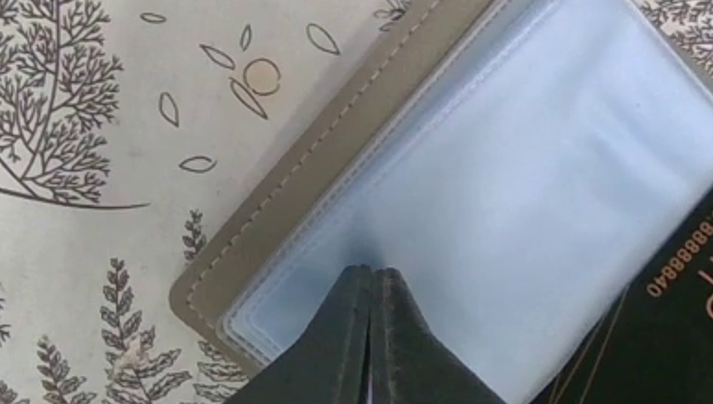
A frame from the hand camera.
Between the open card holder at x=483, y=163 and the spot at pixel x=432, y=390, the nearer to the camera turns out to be the spot at pixel x=432, y=390.
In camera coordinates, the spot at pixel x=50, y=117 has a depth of 157 mm.
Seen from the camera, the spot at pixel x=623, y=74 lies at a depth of 150 mm.
